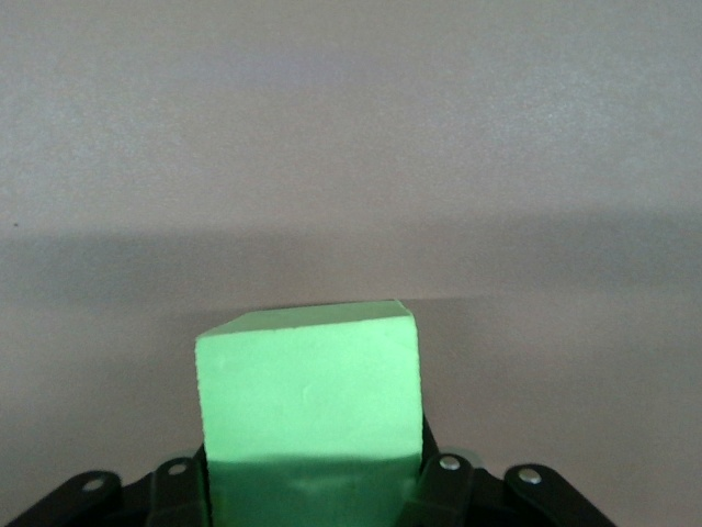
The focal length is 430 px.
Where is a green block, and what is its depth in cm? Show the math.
Position in the image: (310, 394)
Opposite edges: (203, 426), (422, 411)
Apparent size = √((422 - 203)² + (426 - 411)²) = 220 px
Real size ≈ 5.7 cm
Depth = focal length · real size / apparent size = 430 · 5.7 / 220 = 11.1 cm
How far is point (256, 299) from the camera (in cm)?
17.2
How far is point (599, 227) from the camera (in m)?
0.166
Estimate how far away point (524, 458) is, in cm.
18.5
